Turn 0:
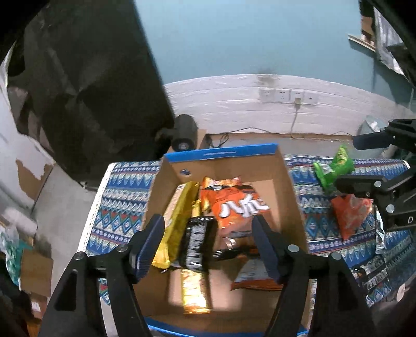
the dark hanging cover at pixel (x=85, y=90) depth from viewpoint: 32cm
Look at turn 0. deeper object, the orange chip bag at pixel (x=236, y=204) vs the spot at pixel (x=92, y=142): The spot at pixel (x=92, y=142)
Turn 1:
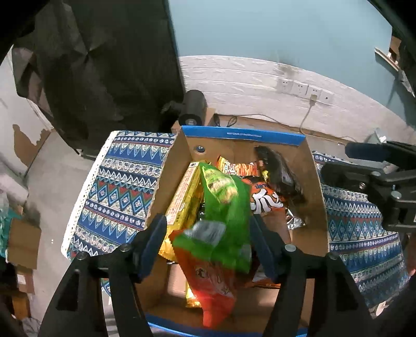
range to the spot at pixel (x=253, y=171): 29cm
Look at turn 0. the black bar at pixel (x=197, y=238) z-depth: 24cm
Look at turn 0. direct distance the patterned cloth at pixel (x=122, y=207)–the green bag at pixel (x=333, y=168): 53cm
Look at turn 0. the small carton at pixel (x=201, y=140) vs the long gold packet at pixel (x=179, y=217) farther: The small carton
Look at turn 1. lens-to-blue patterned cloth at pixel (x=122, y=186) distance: 34cm
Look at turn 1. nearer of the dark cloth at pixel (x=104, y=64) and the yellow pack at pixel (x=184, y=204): The yellow pack
